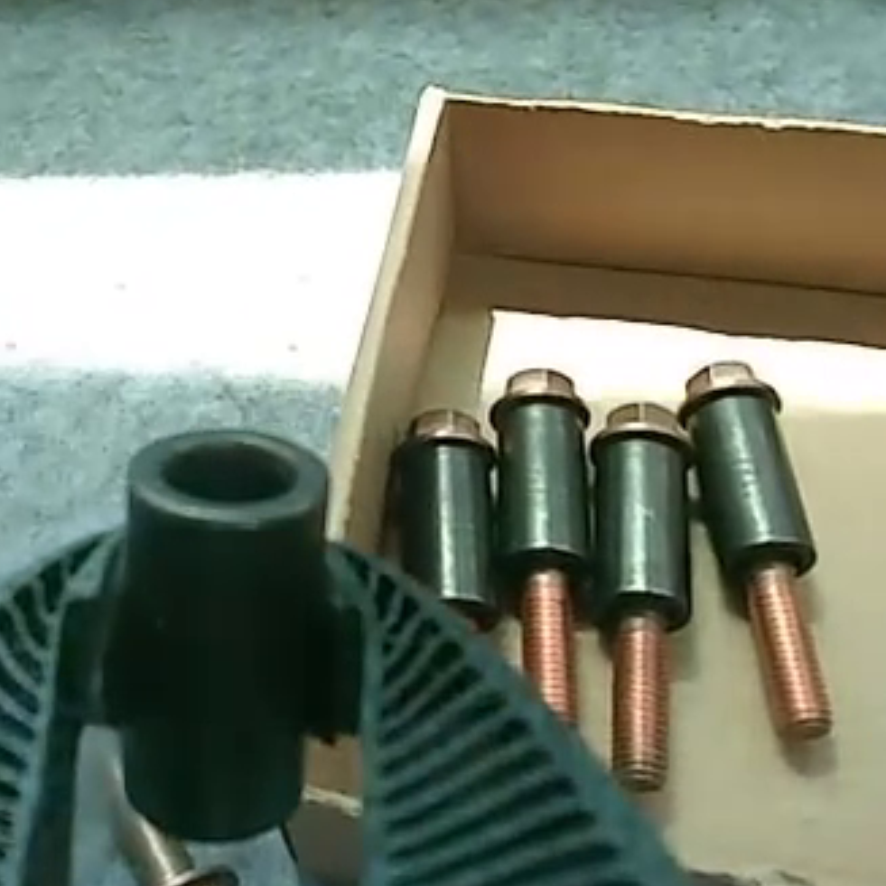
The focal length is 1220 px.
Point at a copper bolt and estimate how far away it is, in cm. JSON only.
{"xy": [787, 654], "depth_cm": 22.1}
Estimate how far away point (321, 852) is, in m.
0.200
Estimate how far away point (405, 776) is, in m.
0.092
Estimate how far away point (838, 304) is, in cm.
28.4
